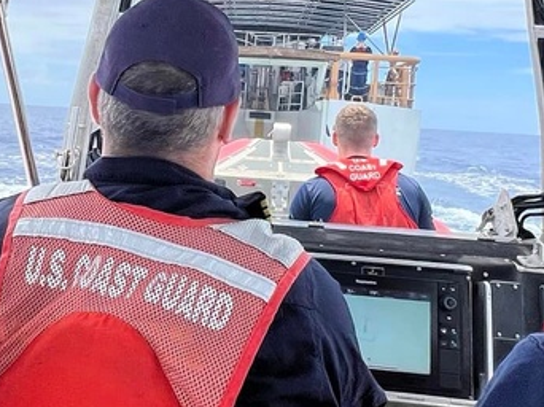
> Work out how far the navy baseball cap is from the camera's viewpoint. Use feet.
4
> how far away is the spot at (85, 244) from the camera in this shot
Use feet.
4
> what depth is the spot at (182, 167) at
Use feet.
4
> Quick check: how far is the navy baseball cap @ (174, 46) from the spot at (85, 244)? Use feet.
1
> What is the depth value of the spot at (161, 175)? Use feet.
4
